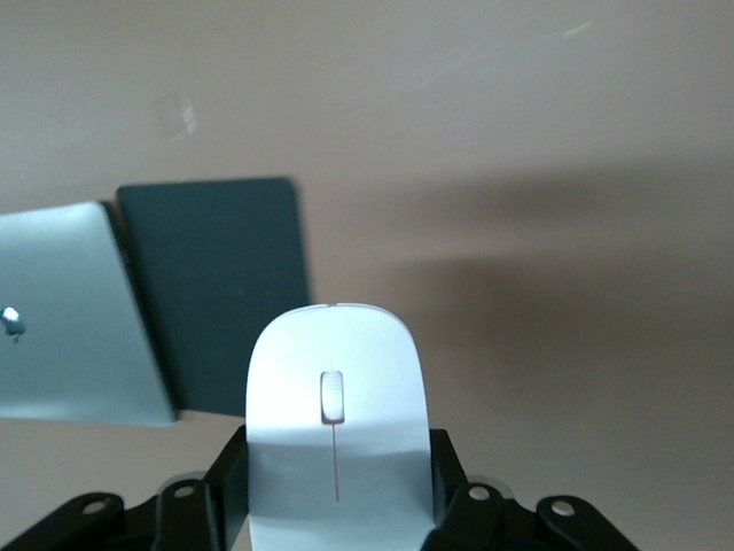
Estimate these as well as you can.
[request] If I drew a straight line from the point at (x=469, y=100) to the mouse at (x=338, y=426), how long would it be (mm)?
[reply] Around 206 mm.
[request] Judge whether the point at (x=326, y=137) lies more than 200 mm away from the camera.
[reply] Yes
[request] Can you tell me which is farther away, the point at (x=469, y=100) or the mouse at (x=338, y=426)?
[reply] The farther one is the point at (x=469, y=100).
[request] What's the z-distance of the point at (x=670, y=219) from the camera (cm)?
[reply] I'd say 25 cm.
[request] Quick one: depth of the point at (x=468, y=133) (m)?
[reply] I'd estimate 0.27 m.
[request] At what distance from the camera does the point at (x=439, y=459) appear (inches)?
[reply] About 5 in from the camera.
